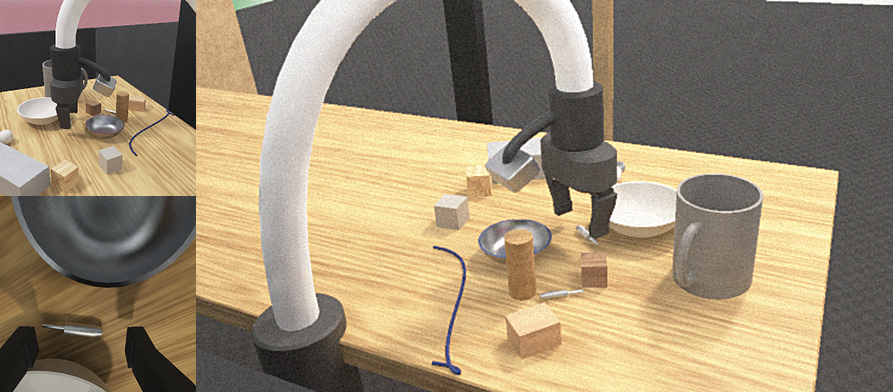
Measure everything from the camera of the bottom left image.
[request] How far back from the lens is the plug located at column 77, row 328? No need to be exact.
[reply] 12 cm.
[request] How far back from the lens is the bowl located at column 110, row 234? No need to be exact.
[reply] 9 cm.
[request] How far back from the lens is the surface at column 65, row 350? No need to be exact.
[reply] 14 cm.
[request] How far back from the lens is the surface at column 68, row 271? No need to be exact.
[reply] 8 cm.
